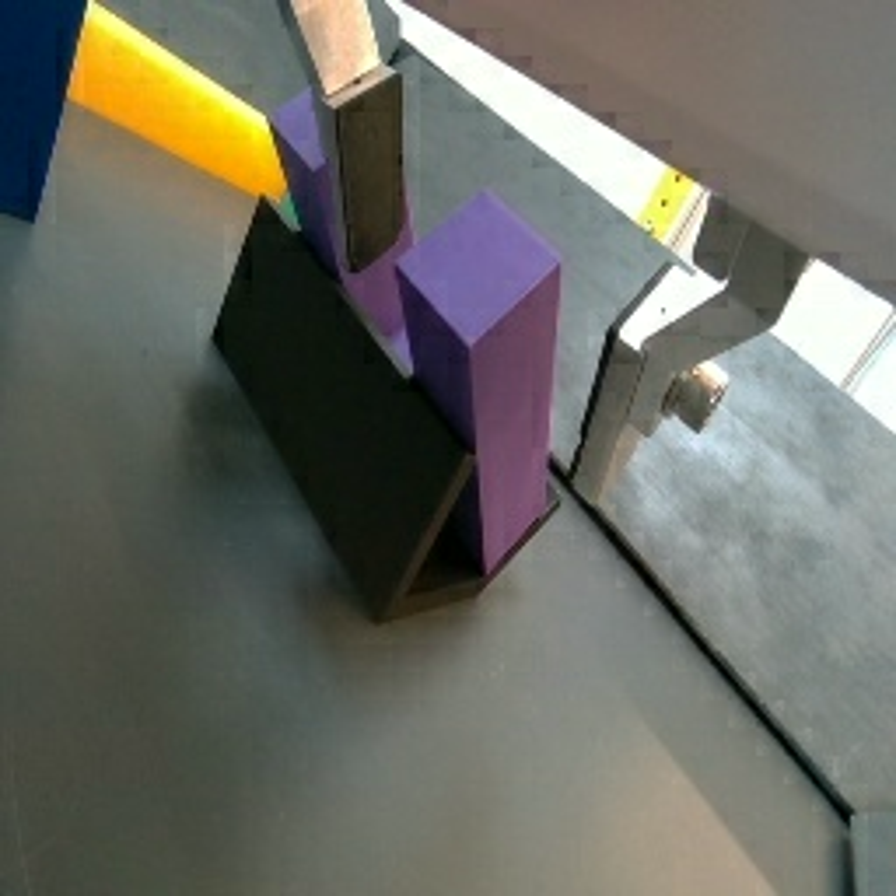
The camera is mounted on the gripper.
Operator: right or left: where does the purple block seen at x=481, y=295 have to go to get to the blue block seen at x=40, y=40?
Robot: Left.
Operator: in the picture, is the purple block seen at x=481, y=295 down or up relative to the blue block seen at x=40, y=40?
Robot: Down.
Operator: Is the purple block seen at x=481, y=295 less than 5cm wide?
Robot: Yes.
